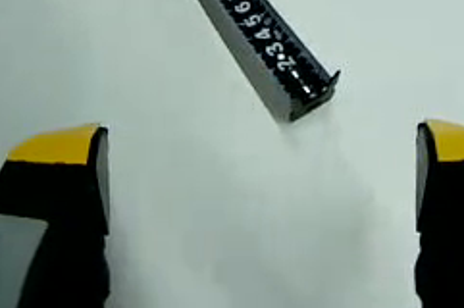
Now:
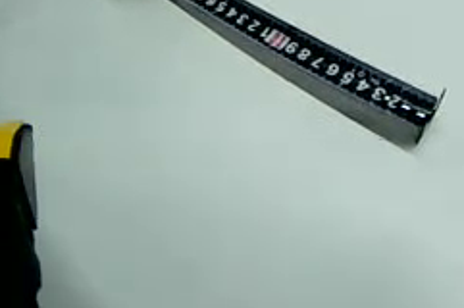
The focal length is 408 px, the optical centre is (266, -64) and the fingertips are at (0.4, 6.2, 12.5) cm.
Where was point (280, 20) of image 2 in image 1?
out of view
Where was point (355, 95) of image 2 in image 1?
[248, 42]
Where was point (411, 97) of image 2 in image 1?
[305, 65]
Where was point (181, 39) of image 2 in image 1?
out of view
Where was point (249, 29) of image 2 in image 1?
out of view
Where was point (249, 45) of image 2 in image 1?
out of view
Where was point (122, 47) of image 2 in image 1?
out of view
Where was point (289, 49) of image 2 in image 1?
out of view
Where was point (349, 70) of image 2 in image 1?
[258, 13]
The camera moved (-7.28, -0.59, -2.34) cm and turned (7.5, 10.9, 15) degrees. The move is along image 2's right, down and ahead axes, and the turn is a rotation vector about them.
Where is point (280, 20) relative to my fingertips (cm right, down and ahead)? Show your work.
Match in image 1: out of view, so can't triangulate
Estimated depth ≈ 24.8 cm
Right of the camera = (x − centre x) × depth ÷ focal length = (280 − 266) × 24.8 ÷ 408 = 0.9 cm
Down from the camera = (y − centre y) × depth ÷ focal length = (20 − (-64)) × 24.8 ÷ 408 = 5.1 cm
From the fingertips = (right, down, depth) − fingertips = (0.9, 5.1, 24.8) − (0.4, 6.2, 12.5) = (0.5, -1.1, 12.3) cm
If I closed now, would that point be between the fingertips? no
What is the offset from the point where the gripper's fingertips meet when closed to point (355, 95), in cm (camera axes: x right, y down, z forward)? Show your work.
Match in image 1: (248, 42)
Lens distortion: large, but it has little effect on this depth
With the camera's turn undone = (248, 42) rotated by (-7.5, -10.9, -15) degrees = (204, 115)
Shift in x = 204 − 355 = -151 px
Pixels from centre = 204 − 266 = -62 px
Depth = (focal length × move right − pixels from centre × move ahead) ÷ shift = (408 × (-7.28) − (-62) × (-2.34)) ÷ (-151) = (-2970.24 − 145.08) ÷ (-151) = -3115.32 ÷ (-151) = 20.6 cm
Right of the camera ≈ 4.8 cm
Down from the camera ≈ 8.7 cm
From the fingertips = (right, down, depth) − fingertips = (4.8, 8.7, 20.6) − (0.4, 6.2, 12.5) = (4.4, 2.5, 8.1) cm
If I closed now, would that point be between the fingertips? no
